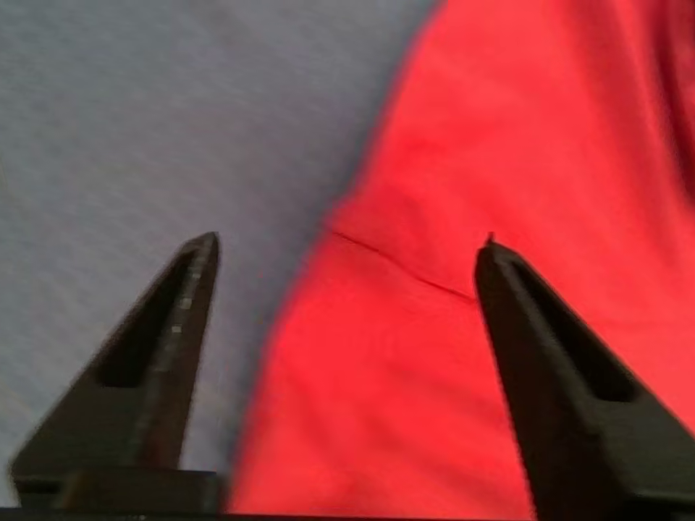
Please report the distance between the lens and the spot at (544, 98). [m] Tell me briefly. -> The range from the camera to the spot at (544, 98) is 0.15m.
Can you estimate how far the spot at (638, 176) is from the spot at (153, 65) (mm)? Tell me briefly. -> The straight-line distance between the spot at (153, 65) and the spot at (638, 176) is 156mm.
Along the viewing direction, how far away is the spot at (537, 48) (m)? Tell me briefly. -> The range from the camera to the spot at (537, 48) is 0.14m.
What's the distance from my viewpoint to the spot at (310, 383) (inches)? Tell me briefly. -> Measured from the camera, the spot at (310, 383) is 5in away.
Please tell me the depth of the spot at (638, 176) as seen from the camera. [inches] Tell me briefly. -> The range from the camera to the spot at (638, 176) is 6in.
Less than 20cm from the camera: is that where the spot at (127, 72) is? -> Yes
